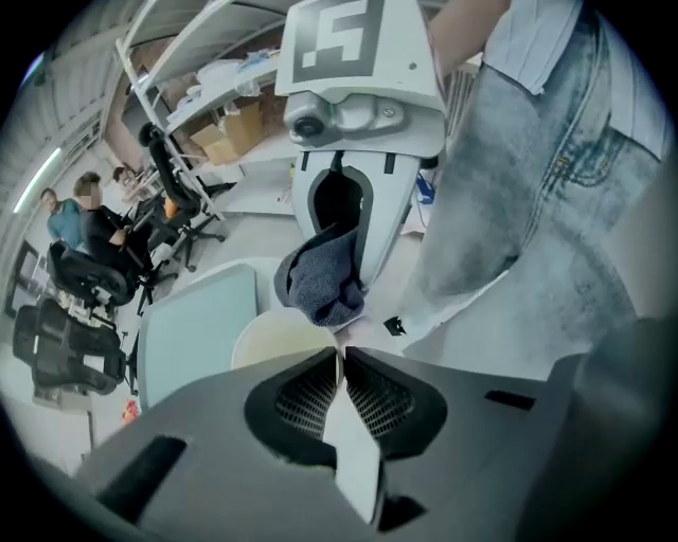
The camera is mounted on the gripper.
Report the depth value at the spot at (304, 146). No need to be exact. 0.10 m
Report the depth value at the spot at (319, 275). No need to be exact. 0.10 m
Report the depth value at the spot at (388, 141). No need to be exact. 0.07 m
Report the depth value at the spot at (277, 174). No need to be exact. 1.45 m
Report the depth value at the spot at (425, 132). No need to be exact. 0.06 m
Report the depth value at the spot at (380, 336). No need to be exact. 0.17 m
